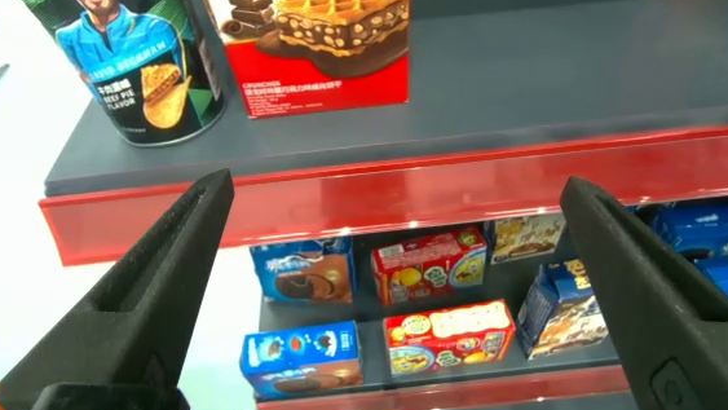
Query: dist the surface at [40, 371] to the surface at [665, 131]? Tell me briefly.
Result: Measured point to point, the surface at [40, 371] and the surface at [665, 131] are 27.1 centimeters apart.
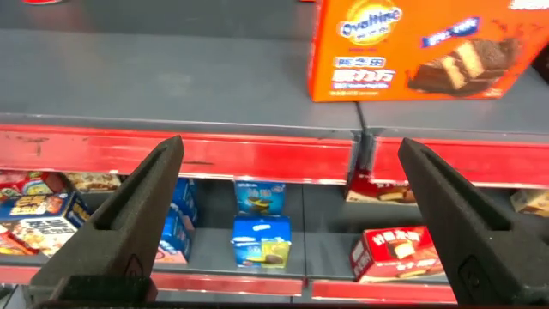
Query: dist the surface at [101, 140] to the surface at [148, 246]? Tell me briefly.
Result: Measured point to point, the surface at [101, 140] and the surface at [148, 246] are 18.3 centimeters apart.
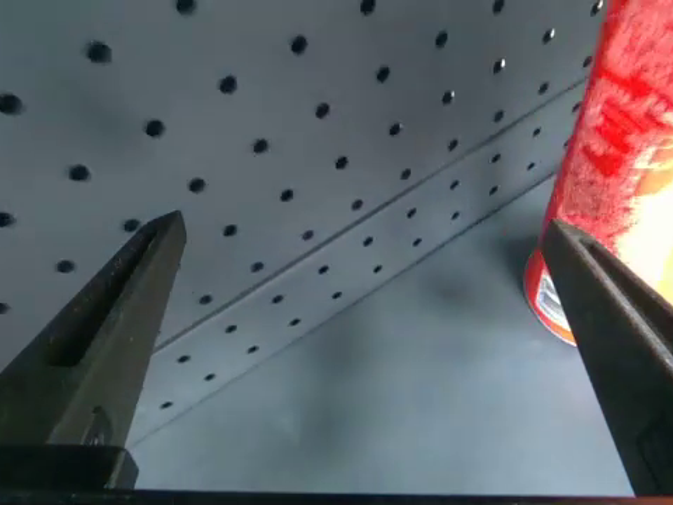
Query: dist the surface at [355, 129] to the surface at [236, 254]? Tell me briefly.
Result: Measured point to point, the surface at [355, 129] and the surface at [236, 254] are 6.6 centimeters apart.
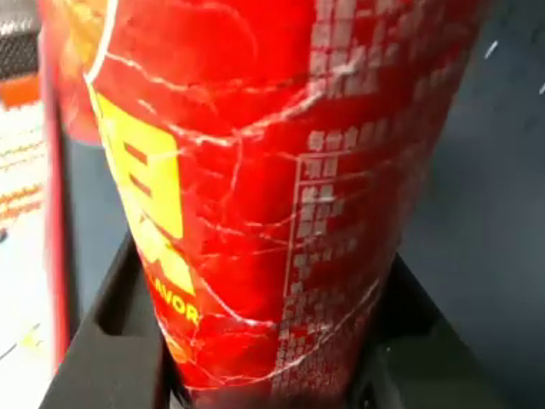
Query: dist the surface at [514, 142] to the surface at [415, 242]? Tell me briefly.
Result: Measured point to point, the surface at [514, 142] and the surface at [415, 242] are 11.9 centimeters apart.
